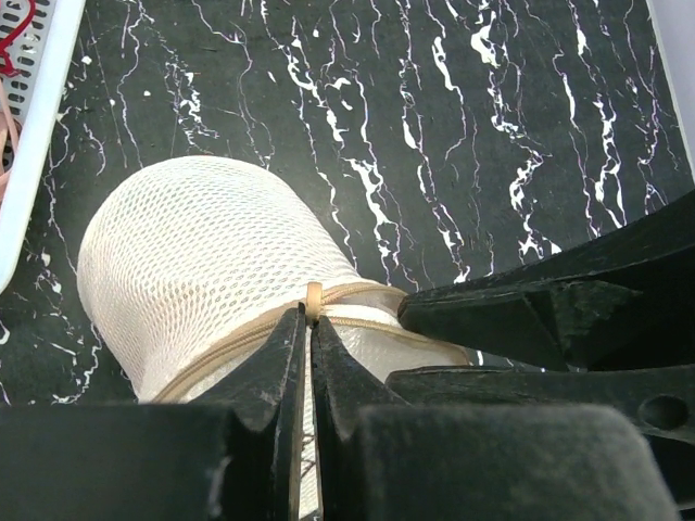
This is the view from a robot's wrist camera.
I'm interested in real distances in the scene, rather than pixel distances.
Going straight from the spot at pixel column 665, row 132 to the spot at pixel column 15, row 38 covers 0.635 m.
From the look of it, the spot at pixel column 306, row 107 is 0.400 m from the camera.
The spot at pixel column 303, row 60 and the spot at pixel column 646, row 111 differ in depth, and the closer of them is the spot at pixel column 303, row 60.
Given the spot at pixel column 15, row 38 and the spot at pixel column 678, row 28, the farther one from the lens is the spot at pixel column 678, row 28.
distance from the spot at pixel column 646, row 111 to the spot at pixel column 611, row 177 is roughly 0.096 m
